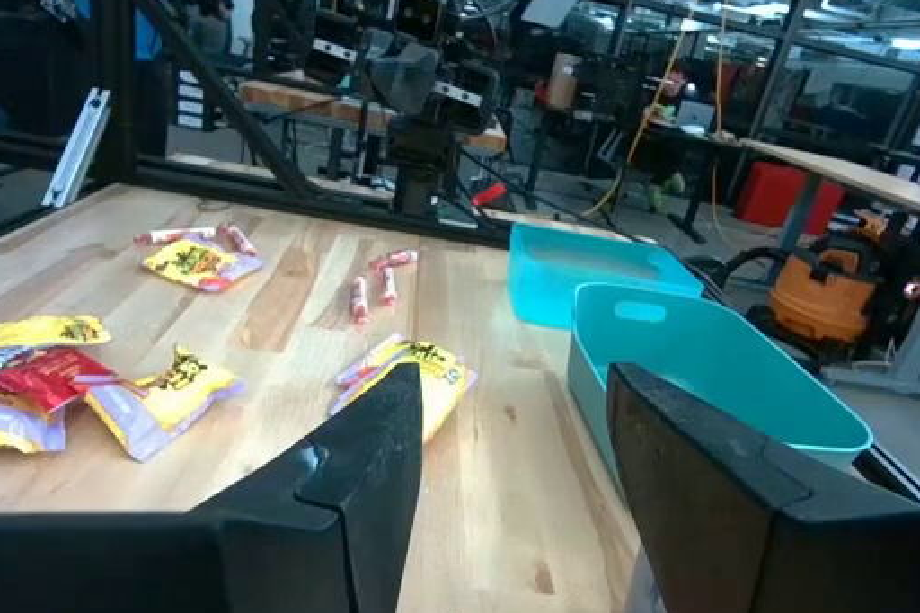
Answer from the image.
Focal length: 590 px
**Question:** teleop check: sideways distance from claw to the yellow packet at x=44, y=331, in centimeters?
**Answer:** For the yellow packet at x=44, y=331: 29.0 centimeters to the left.

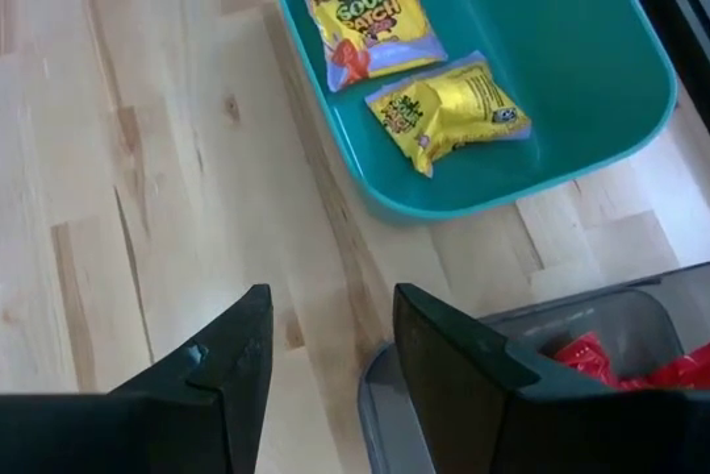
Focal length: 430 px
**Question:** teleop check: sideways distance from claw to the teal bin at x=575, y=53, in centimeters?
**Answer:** For the teal bin at x=575, y=53: 13.2 centimeters to the right.

